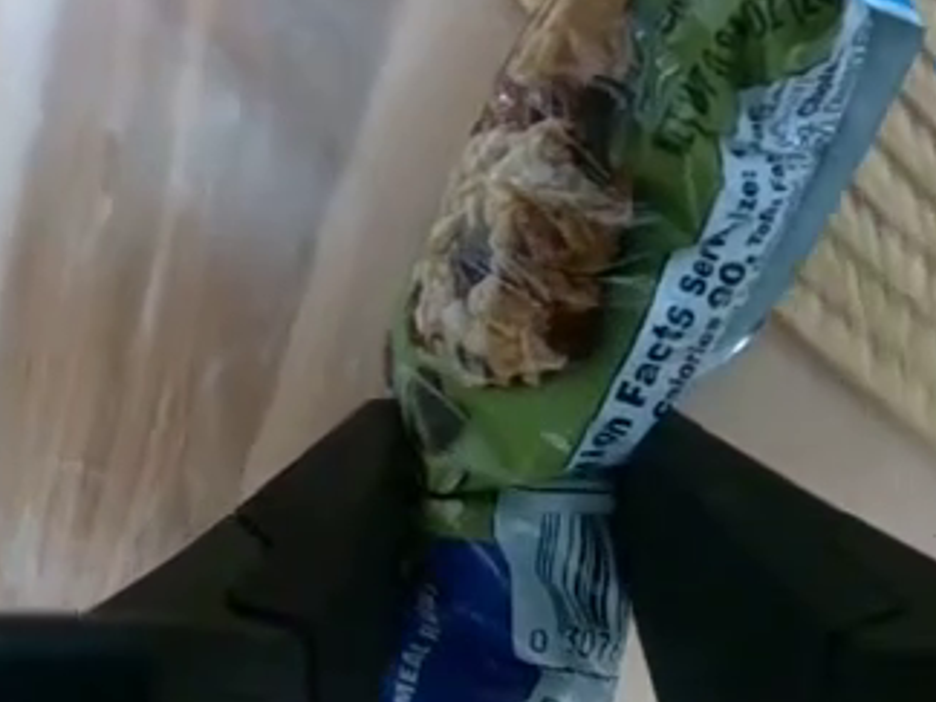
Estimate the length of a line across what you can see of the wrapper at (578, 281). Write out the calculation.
Real size ≈ 3.0 cm
Edge pixels: (438, 216), (729, 352)
Size in pixels = √((729 - 438)² + (352 - 216)²) = 321 px
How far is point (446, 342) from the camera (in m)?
0.088
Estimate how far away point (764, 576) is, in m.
0.067
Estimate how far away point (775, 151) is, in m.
0.078
